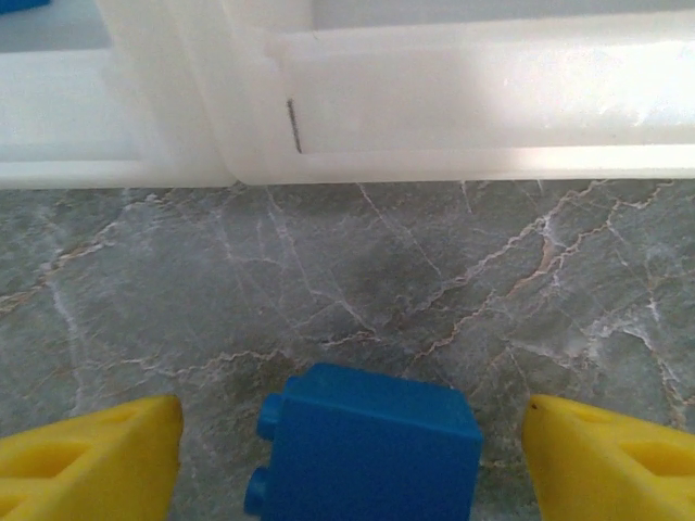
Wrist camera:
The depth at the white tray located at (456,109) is 7.1 centimetres.
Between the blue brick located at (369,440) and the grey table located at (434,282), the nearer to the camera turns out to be the blue brick.
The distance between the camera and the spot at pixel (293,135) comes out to 7.6 centimetres.
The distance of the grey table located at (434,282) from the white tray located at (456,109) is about 5.0 centimetres.
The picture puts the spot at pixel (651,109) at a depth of 6.8 centimetres.
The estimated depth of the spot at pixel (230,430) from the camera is 11.5 centimetres.
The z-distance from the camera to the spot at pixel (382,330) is 11.0 centimetres.
